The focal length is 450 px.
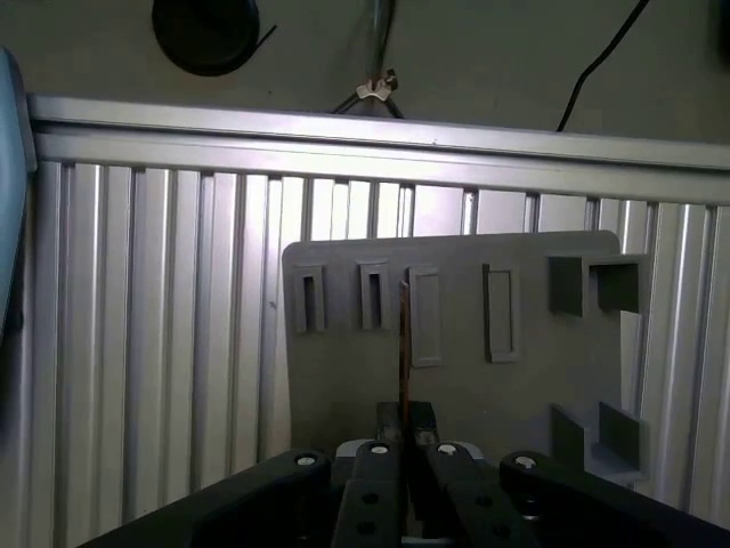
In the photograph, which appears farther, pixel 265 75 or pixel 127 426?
pixel 265 75

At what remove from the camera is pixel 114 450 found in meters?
0.269

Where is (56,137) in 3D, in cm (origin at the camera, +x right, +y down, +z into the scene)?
(-17.9, -8.2, 25.8)

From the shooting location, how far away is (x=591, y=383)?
11.06 inches

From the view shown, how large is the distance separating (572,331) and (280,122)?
0.715ft

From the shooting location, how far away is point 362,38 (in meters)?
1.061

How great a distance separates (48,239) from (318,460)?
0.785 feet

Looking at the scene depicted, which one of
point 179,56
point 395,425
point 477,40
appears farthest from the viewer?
point 477,40

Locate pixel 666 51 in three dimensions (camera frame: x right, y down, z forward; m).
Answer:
(0.756, -0.570, 1.120)

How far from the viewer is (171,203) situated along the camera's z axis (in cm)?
26.5

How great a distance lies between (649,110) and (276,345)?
1238mm

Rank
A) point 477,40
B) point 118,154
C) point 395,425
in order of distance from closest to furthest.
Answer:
1. point 395,425
2. point 118,154
3. point 477,40

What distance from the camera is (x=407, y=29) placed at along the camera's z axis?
3.505 feet

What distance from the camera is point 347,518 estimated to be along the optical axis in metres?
0.083

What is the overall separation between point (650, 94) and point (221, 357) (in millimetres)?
1278

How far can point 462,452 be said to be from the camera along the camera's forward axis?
0.389 ft

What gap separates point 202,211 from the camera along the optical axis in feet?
0.877

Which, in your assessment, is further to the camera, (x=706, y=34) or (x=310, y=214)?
(x=706, y=34)

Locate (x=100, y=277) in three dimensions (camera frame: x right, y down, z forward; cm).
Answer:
(-15.6, -0.1, 26.4)

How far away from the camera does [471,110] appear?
1087 mm

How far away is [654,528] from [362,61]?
1.132m

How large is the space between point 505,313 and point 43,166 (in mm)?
282

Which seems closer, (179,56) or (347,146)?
(347,146)
